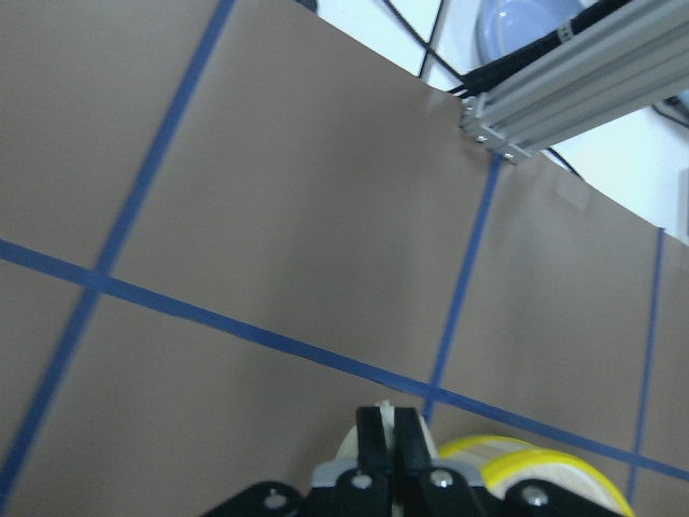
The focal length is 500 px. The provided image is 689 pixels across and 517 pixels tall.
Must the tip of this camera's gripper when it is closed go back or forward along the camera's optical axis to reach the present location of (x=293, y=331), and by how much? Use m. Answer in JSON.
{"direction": "forward", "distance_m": 0.173}

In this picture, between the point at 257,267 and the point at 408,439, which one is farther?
the point at 257,267

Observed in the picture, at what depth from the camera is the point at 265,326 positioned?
0.33 meters

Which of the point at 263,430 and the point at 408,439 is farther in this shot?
the point at 263,430

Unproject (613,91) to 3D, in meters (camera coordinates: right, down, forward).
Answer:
(0.171, -0.108, 0.322)

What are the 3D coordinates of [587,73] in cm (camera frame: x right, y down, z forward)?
(15.2, -11.8, 31.8)

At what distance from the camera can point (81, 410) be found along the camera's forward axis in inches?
10.76

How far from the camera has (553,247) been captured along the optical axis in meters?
0.45

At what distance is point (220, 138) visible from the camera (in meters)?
0.33

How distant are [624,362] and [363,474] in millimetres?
443

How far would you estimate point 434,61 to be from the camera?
47.4 centimetres

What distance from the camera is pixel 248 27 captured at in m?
0.35

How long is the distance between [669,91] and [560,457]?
0.25 meters

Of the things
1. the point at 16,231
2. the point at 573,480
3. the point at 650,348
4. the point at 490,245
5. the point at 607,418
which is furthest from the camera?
the point at 650,348

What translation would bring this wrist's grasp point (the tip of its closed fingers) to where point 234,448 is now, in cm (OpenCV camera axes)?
(-8.3, 5.9, 14.6)

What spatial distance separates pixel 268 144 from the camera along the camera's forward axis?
34.3cm

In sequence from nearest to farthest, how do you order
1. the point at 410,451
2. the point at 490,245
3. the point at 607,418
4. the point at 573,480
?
the point at 410,451 → the point at 573,480 → the point at 490,245 → the point at 607,418

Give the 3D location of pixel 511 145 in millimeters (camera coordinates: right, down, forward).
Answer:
(133, -92, 408)

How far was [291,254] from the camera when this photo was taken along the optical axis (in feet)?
1.11

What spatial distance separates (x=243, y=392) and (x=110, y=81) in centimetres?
20.9

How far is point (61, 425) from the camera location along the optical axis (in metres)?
0.27

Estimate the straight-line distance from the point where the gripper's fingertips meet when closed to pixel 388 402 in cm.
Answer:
20.2

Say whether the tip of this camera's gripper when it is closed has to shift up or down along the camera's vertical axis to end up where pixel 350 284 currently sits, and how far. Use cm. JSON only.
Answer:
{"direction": "up", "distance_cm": 3.9}

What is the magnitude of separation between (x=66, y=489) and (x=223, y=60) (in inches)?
10.85

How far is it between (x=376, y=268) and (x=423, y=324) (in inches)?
2.27

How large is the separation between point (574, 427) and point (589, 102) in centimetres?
27.2
